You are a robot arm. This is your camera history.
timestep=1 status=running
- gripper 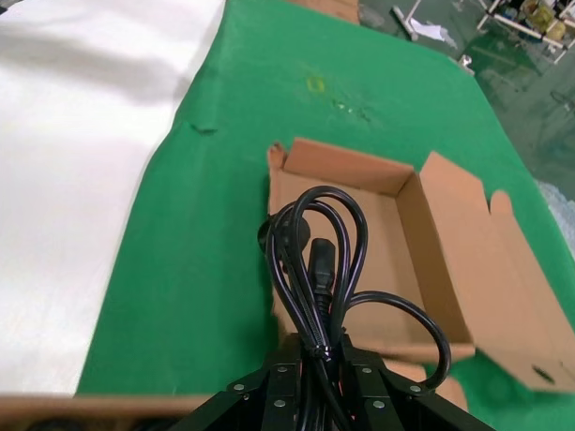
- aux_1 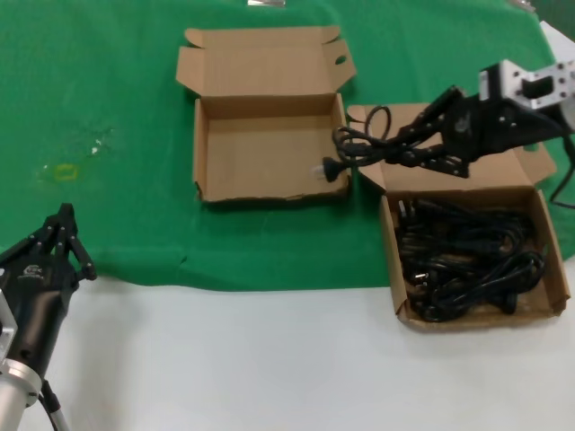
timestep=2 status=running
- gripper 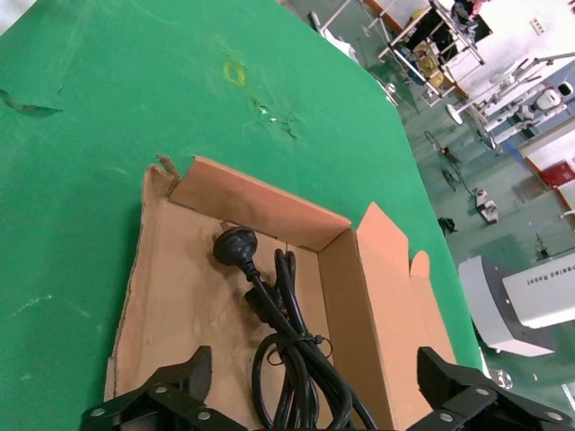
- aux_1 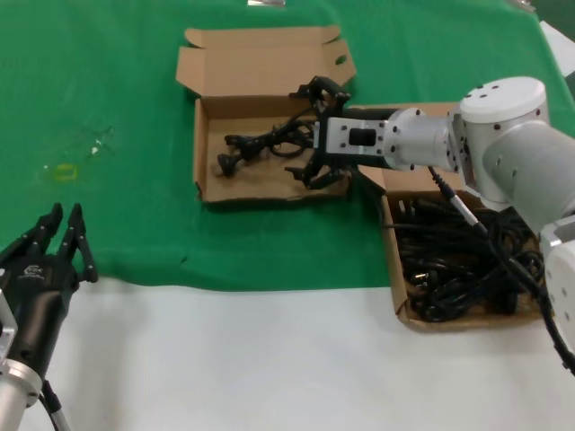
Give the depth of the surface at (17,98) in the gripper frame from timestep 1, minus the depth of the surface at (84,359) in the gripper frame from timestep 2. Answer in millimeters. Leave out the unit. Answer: 224
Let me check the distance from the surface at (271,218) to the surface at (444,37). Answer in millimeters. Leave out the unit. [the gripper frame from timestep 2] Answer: 4734
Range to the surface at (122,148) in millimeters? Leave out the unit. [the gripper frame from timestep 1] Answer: 435
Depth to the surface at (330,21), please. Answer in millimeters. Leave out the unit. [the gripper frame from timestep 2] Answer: 3361
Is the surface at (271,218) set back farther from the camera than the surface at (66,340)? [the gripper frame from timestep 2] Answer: yes
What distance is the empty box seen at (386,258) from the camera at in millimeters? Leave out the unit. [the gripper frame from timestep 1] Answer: 457
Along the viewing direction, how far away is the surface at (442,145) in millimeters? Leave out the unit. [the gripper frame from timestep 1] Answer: 656
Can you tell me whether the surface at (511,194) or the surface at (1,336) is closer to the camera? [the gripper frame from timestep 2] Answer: surface at (1,336)
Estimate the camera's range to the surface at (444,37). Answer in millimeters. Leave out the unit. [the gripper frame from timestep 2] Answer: 4127
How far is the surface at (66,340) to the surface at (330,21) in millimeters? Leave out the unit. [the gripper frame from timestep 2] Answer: 3750
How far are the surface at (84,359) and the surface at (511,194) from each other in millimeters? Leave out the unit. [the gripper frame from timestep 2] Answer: 5505
